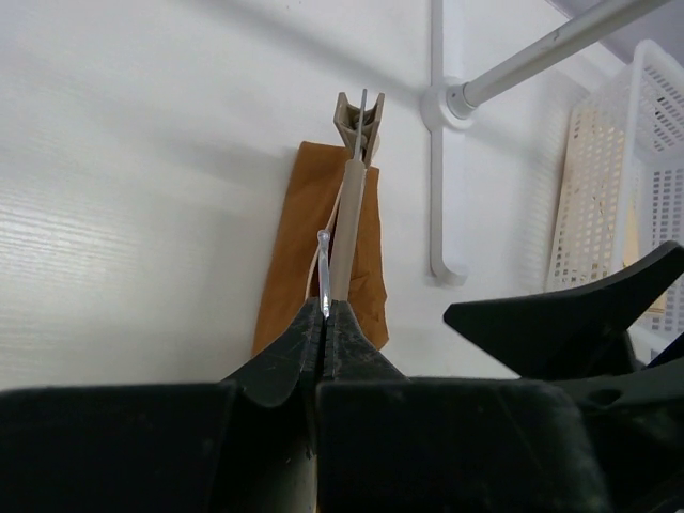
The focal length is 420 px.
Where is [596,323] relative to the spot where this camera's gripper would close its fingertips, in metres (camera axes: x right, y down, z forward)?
(0.137, 0.015, 0.066)

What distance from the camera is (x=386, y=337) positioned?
1.264 ft

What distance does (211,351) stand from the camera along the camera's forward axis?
0.313m

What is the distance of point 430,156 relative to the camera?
0.437 meters

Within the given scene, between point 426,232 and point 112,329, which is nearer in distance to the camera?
point 112,329

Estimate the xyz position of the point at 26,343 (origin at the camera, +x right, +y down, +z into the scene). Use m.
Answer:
(-0.200, 0.051, 0.260)

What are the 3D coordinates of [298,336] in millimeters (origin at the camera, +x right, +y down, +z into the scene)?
(-12, 19, 106)

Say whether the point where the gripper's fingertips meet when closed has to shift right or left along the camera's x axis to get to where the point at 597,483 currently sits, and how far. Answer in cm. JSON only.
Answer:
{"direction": "right", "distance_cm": 2.4}

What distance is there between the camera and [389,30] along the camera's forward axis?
1.389 ft

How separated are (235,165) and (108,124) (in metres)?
0.092

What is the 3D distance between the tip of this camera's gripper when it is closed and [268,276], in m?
0.196

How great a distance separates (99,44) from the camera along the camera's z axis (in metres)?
0.292

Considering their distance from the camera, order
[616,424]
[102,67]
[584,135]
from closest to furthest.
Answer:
[616,424] < [102,67] < [584,135]

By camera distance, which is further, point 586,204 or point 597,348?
point 586,204

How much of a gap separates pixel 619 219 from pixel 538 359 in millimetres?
274

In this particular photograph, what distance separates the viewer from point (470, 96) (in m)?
0.401

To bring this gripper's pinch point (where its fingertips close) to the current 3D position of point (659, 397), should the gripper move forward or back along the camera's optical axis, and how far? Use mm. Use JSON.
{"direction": "back", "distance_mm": 34}

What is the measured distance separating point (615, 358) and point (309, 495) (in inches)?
7.73

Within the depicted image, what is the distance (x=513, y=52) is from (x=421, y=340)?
0.381 meters

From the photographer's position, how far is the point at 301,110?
367 millimetres

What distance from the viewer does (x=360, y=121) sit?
0.764 ft

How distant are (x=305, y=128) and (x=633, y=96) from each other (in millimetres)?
367

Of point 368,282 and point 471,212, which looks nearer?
point 368,282

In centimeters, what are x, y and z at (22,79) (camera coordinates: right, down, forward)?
(-20.9, -11.9, 26.9)

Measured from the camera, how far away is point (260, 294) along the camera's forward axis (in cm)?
33.5

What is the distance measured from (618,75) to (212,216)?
498 millimetres

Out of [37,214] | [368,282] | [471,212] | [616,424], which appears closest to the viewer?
[616,424]
